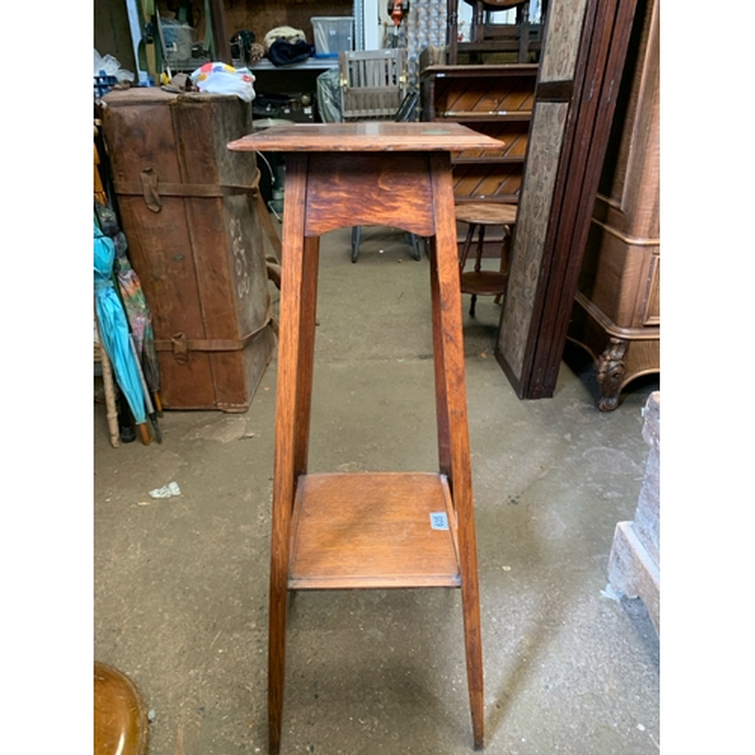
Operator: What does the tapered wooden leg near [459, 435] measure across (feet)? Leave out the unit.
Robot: 0.1
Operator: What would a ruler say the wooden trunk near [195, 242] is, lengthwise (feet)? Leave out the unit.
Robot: 2.8
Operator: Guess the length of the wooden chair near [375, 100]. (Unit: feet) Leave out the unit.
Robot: 3.2
